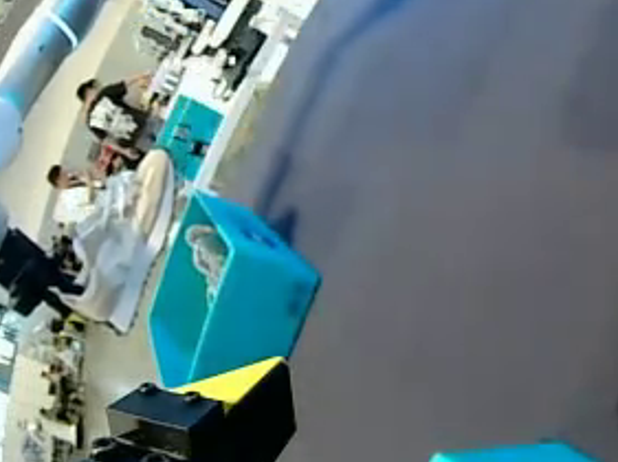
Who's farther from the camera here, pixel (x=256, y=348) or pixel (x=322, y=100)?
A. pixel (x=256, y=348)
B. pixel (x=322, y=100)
B.
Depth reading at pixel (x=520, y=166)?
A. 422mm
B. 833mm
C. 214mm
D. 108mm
A.
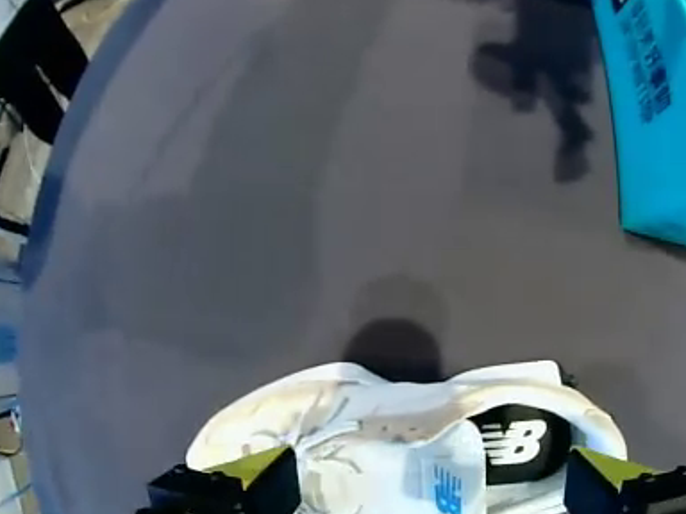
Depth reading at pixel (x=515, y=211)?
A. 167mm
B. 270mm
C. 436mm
B.
